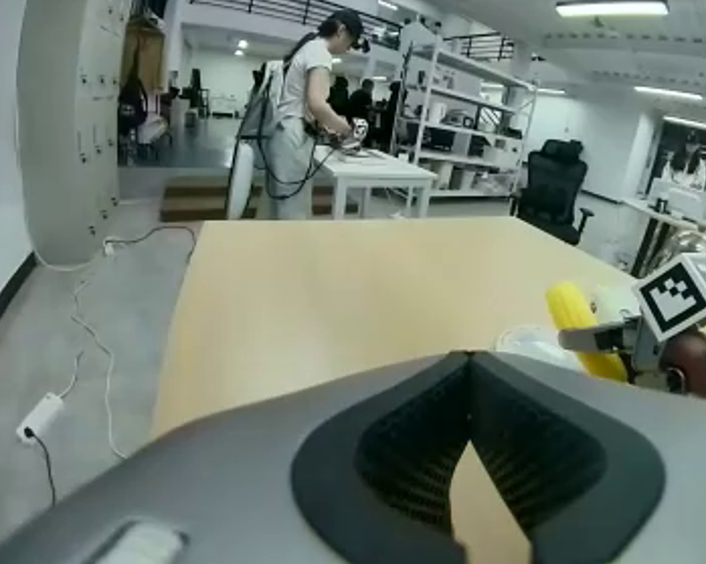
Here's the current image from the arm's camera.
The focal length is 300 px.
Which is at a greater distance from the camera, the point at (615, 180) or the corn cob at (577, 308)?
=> The point at (615, 180).
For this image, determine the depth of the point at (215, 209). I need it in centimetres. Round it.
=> 269 centimetres.
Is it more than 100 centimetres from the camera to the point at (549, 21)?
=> Yes.
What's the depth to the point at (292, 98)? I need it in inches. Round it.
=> 52 inches.
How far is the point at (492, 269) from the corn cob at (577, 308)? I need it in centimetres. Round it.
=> 33 centimetres.
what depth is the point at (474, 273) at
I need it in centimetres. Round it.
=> 62 centimetres.
